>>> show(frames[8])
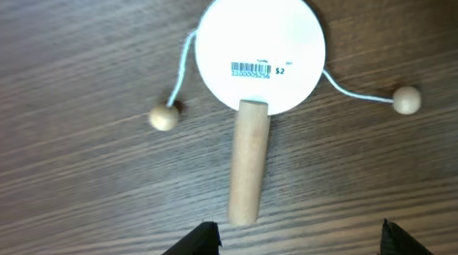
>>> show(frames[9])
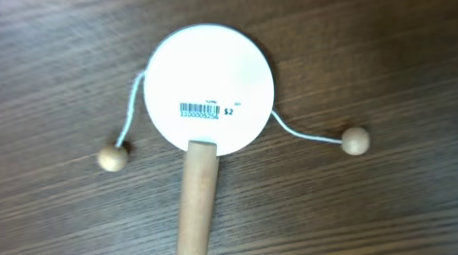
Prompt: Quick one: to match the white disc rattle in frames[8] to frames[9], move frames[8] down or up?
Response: down

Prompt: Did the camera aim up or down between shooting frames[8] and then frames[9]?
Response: up

